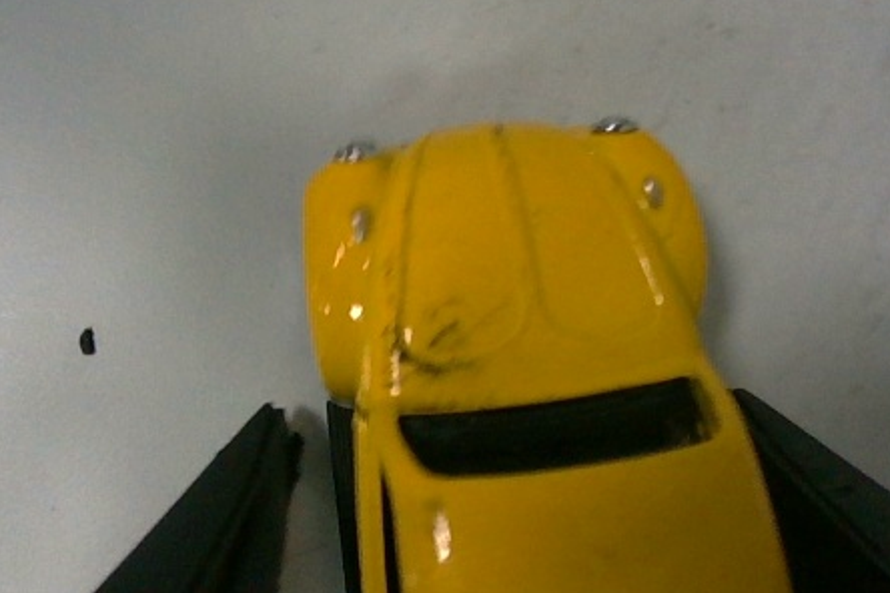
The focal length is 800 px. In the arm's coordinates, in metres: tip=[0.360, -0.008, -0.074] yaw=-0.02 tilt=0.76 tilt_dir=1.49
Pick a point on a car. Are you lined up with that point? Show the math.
Car: pixel (532, 411)
Going straight down, the gripper lands at: (464, 416)
Offset right in the image ≈ 0.004 m
Offset up in the image ≈ 0.001 m
Image right, in the arm's axes = (cos(yaw), sin(yaw)) = (cos(-0.02), sin(-0.02)) = (1.000, -0.020)
Image up, in the arm's axes = (-sin(yaw), cos(yaw)) = (0.020, 1.000)
Move = offset right × image right + offset up × image up = 0.004 × (1.000, -0.020) + 0.001 × (0.020, 1.000) = (0.004, 0.001) m
Goal = tip + move = (0.360, -0.008) + (0.004, 0.001) = (0.364, -0.007) m
Length of the move = √(0.004² + 0.001²) = 0.004 m
Lined up (within 0.02 m)? 0.004 < 0.02, so yes
